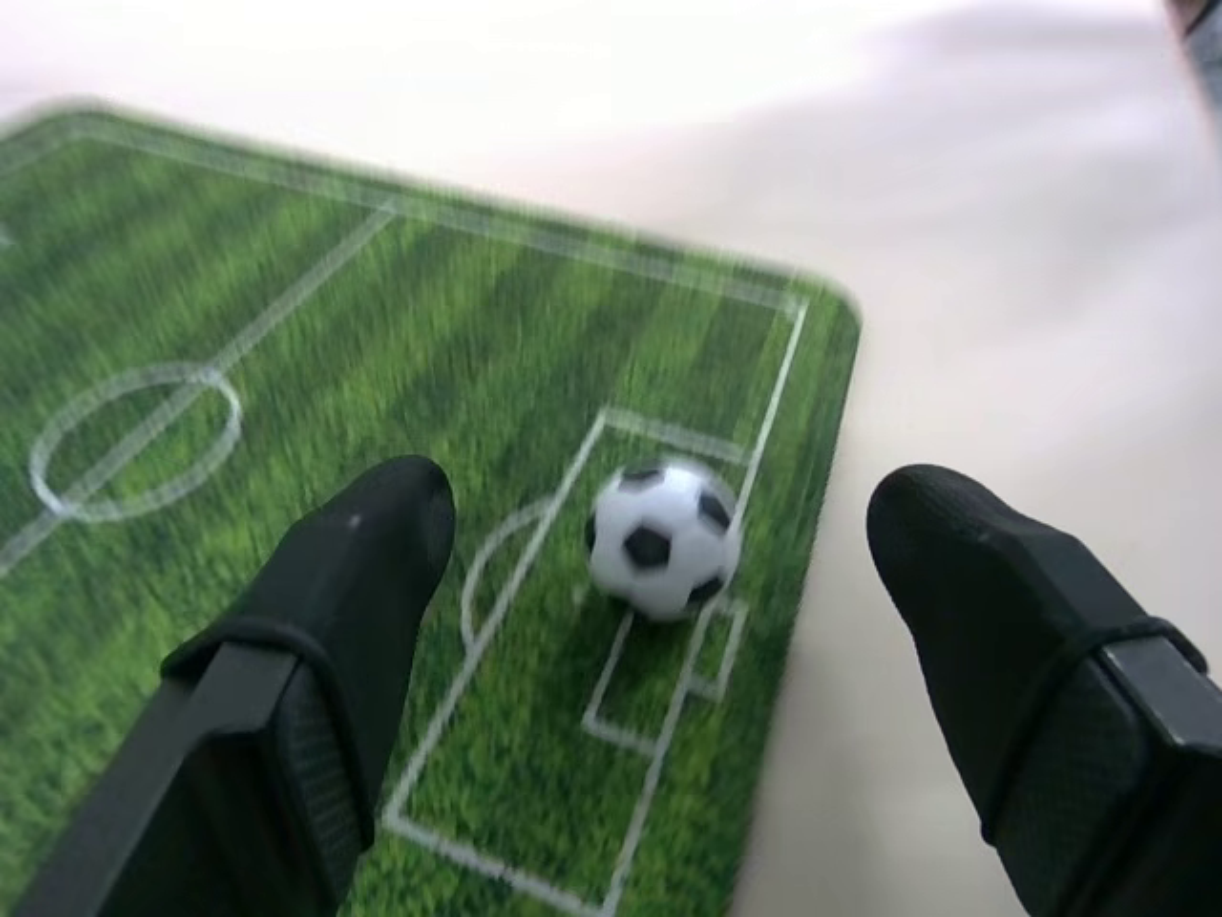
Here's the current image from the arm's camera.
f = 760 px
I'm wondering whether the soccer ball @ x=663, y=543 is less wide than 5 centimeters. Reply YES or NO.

YES.

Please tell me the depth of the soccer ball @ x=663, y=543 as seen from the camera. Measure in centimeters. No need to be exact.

It's 12 centimeters away.

